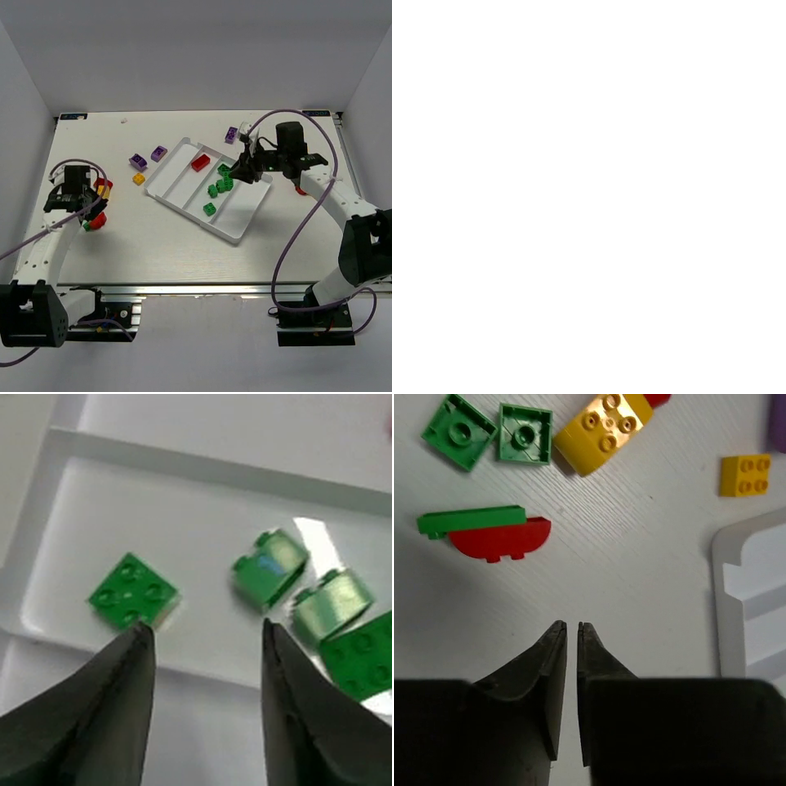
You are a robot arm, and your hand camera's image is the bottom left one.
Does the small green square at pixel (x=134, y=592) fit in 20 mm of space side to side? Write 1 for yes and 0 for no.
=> 0
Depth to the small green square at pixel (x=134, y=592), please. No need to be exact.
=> Roughly 307 mm.
